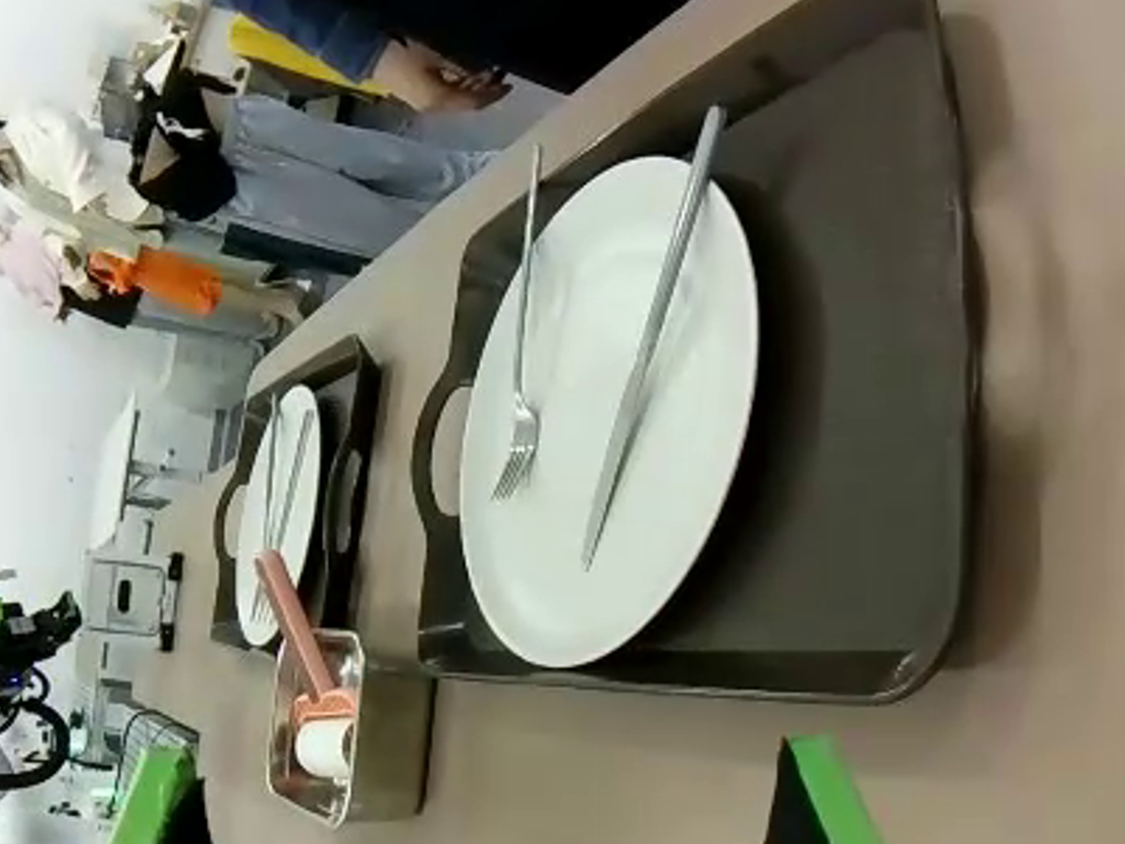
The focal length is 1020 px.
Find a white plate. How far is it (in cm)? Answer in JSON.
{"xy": [559, 615], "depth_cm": 51.0}
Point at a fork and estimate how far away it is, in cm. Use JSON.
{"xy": [523, 441], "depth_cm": 57.2}
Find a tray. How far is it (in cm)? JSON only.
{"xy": [823, 595], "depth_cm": 36.8}
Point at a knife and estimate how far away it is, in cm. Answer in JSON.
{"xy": [716, 116], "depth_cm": 44.4}
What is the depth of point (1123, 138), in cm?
27.7
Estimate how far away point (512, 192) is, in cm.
67.9
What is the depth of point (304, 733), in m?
0.719
